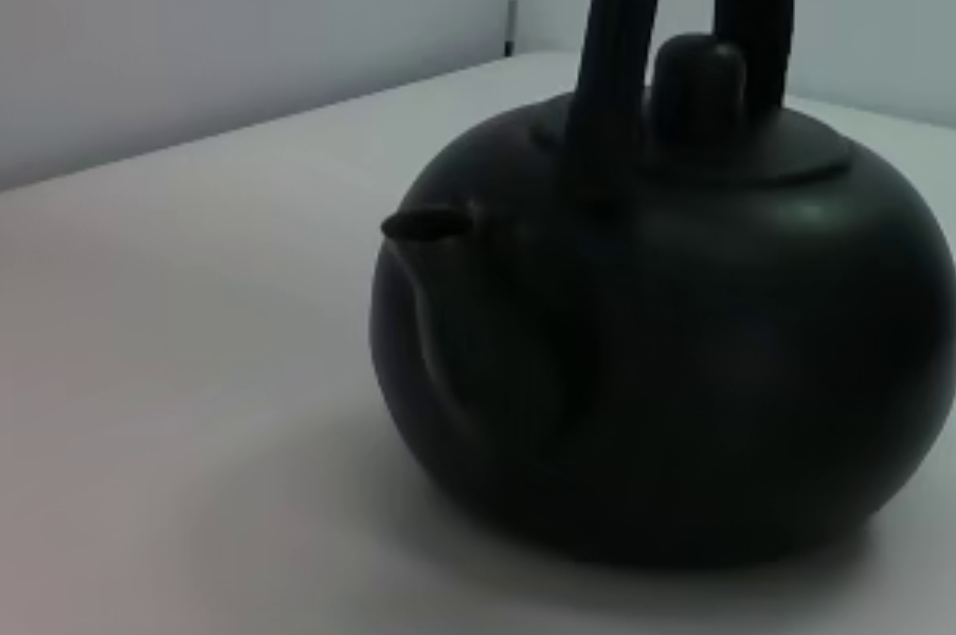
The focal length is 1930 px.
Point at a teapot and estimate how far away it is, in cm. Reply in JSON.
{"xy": [668, 309], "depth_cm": 38.9}
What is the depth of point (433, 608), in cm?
39.4
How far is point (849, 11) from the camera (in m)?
0.893
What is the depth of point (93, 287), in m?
0.556
